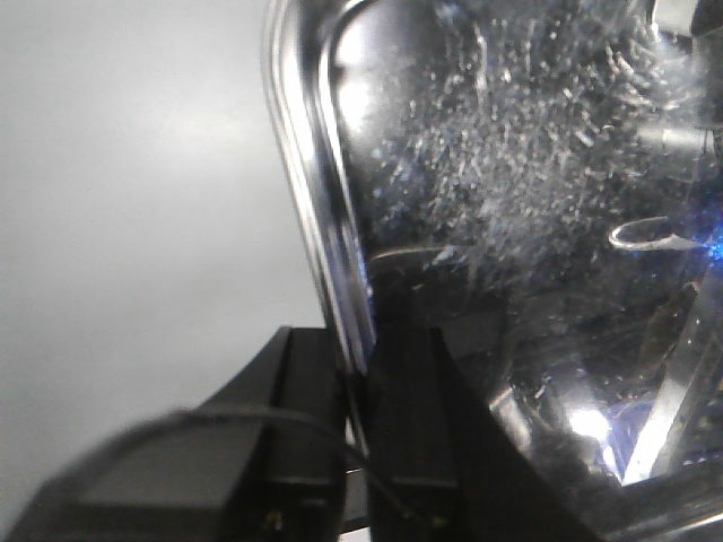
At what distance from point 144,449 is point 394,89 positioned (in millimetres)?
88

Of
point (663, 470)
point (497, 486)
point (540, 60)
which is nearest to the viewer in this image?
point (497, 486)

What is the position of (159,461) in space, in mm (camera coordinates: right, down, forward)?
(-22, 26, 67)

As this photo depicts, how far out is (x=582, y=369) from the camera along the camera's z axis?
15.1 centimetres

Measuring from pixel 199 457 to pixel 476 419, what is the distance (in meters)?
0.044

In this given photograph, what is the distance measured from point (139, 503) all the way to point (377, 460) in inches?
1.27

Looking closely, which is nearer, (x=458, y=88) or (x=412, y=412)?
(x=412, y=412)

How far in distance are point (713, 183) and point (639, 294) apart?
33 mm

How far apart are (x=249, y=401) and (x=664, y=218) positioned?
109 mm

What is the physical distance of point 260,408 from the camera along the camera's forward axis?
8.8 cm

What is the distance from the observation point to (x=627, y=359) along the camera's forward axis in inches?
5.94

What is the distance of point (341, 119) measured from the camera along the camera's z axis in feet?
0.414

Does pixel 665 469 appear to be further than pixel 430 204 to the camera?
Yes

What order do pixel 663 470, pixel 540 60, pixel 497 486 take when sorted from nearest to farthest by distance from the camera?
1. pixel 497 486
2. pixel 540 60
3. pixel 663 470

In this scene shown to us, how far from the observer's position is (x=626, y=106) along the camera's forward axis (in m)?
0.130

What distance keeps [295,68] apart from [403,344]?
0.057 m

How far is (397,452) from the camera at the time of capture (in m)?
0.078

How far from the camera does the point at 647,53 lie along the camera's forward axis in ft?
0.420

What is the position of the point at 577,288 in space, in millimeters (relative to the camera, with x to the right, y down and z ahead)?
(58, 11, 142)

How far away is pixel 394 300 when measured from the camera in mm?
140

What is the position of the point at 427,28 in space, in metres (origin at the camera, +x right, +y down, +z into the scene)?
(0.017, -0.048, 0.123)

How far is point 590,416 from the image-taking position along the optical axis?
15.8 cm

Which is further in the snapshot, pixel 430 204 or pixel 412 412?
pixel 430 204
